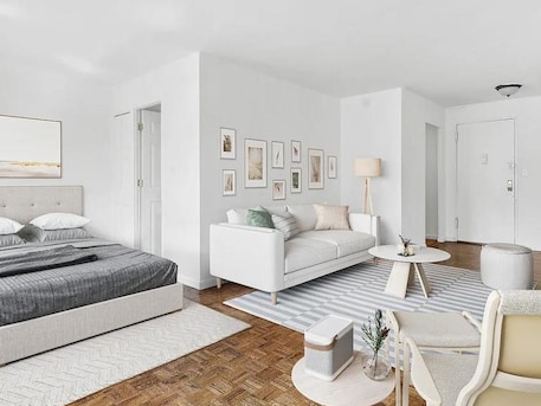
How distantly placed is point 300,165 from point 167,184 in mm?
1839

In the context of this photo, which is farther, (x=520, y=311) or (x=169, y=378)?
(x=169, y=378)

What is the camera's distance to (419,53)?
12.2 ft

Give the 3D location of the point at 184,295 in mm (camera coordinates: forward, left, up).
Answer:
(3907, 871, -943)

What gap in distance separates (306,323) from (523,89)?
485 centimetres

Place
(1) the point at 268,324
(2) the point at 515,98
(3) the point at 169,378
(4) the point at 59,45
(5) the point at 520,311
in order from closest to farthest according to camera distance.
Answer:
(5) the point at 520,311 → (3) the point at 169,378 → (1) the point at 268,324 → (4) the point at 59,45 → (2) the point at 515,98

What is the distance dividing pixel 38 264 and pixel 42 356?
0.70 m

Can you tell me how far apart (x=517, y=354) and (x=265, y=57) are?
3.72 metres

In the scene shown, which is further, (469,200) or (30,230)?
(469,200)

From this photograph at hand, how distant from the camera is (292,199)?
5163 mm

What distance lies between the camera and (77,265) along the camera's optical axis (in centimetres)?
313

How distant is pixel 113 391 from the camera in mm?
2223

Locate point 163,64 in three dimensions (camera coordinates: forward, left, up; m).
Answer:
(4.40, 1.25, 1.66)

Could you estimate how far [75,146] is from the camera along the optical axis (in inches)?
201

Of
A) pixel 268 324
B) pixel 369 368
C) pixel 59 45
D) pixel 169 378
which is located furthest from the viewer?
pixel 59 45

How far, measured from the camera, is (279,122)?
16.1 ft

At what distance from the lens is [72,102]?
199 inches

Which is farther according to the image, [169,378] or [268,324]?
[268,324]

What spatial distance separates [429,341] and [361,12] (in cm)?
249

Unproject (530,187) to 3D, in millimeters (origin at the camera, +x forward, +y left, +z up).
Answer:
(5500, -4273, 249)

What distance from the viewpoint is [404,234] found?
5291mm

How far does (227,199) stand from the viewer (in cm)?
431

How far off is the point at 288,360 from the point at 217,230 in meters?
1.77
